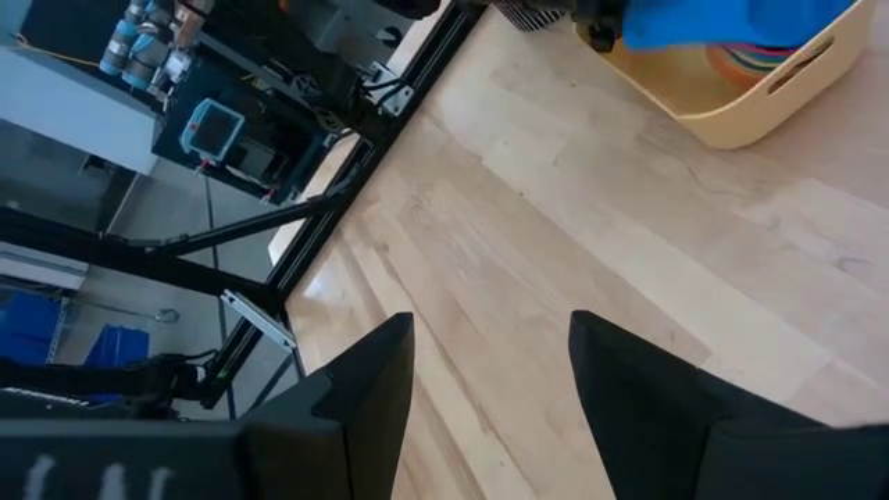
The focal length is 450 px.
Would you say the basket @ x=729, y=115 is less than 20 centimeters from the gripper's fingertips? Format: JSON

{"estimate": false}

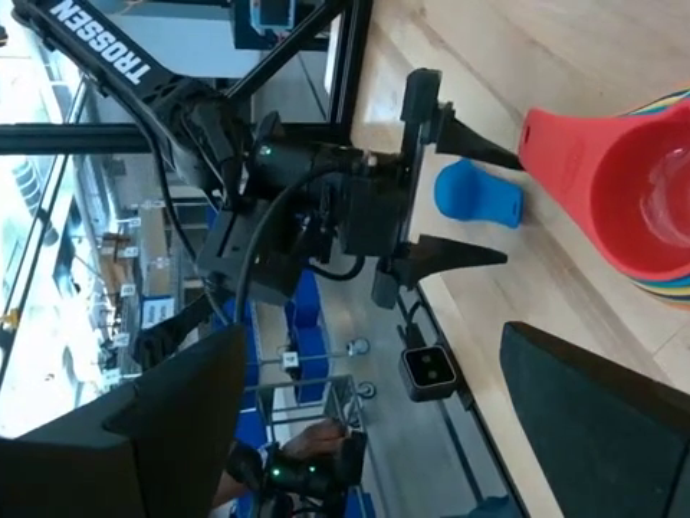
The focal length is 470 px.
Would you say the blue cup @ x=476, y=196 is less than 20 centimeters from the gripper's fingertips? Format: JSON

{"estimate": false}

